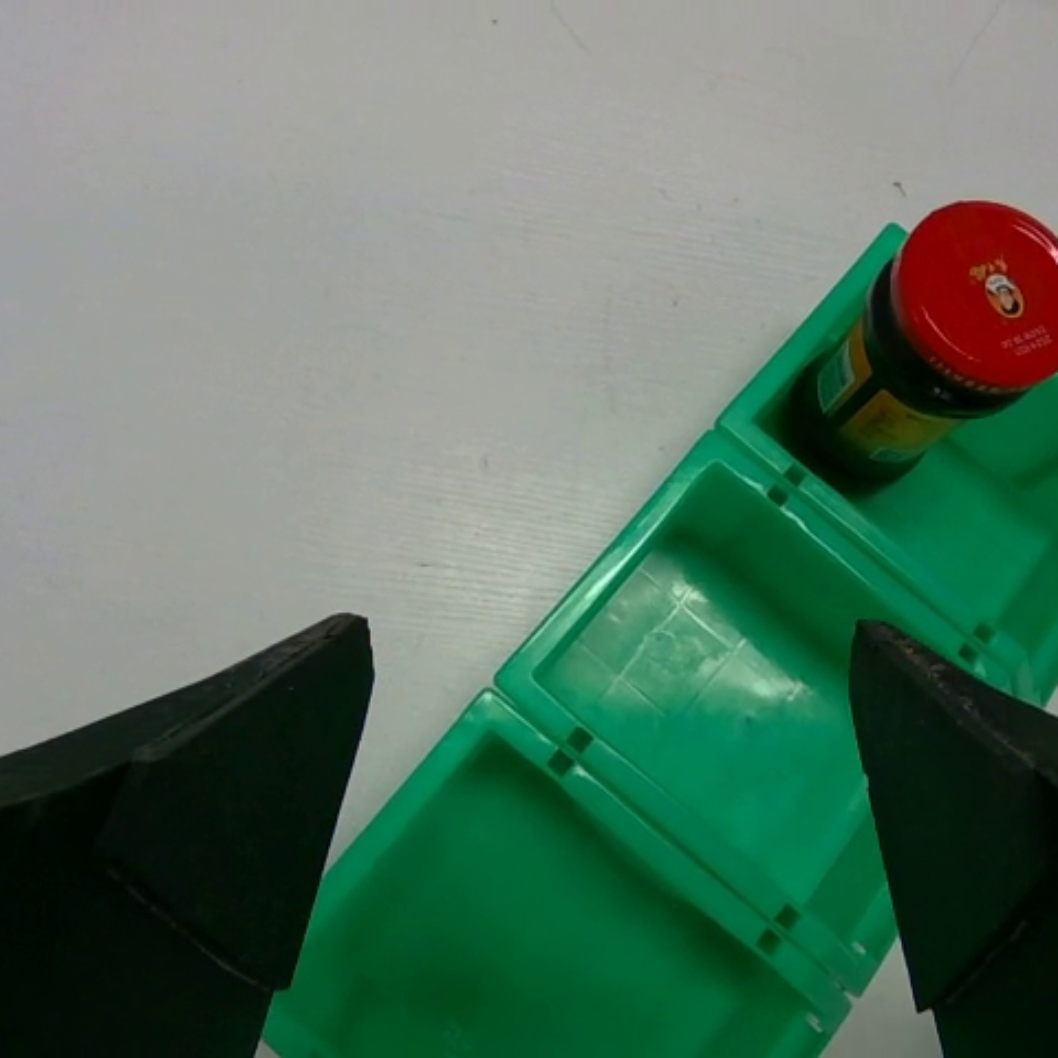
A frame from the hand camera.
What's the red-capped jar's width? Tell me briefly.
Roughly 5.9 cm.
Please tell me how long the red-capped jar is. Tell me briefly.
12.1 cm, roughly.
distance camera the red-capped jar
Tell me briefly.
Looks like 27.4 cm.
